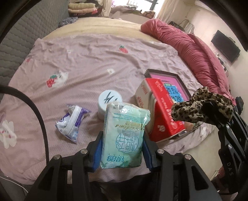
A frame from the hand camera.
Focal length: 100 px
Can you tell me whether the sheet at (x=86, y=62) or the tissue pack at (x=124, y=134) is closer to the camera? Answer in a sentence.

I'd say the tissue pack.

Can you tell how far the wrapper at (x=72, y=122) is from the camera (cm)? Answer in a sentence.

It's roughly 19.6 centimetres from the lens.

which of pixel (x=72, y=76) and the box at (x=164, y=114) does the camera see from farther away
Tell me briefly.

Farther: pixel (x=72, y=76)

What distance separates pixel (x=155, y=107) from the camera (cm)? Tell me briefly.

23.4 centimetres from the camera.

What's the length of the vector from the sheet at (x=86, y=62) to the wrapper at (x=72, y=122) (cm)? Tell me briefly.

approx 29.5 centimetres

Pixel (x=202, y=135) and pixel (x=85, y=42): how much farther off is the second one (cm)? Tell me briefly.

Around 9.3 centimetres deeper.

